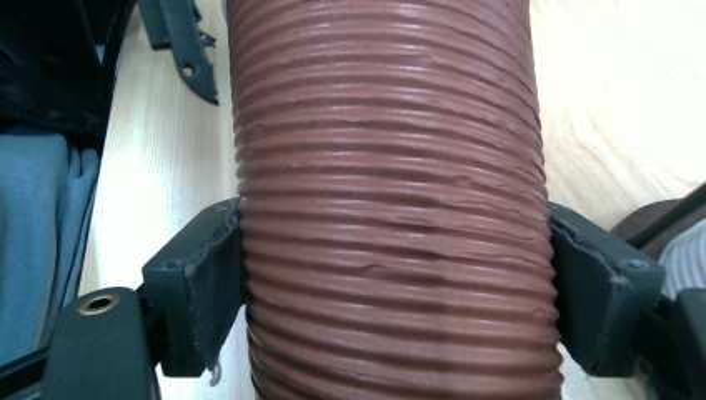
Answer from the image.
nearest pick (the cup at x=392, y=200, point x=615, y=207)	cup at x=392, y=200
point x=114, y=352 camera distance (inches)	2
camera depth of point x=190, y=112 (inches)	10
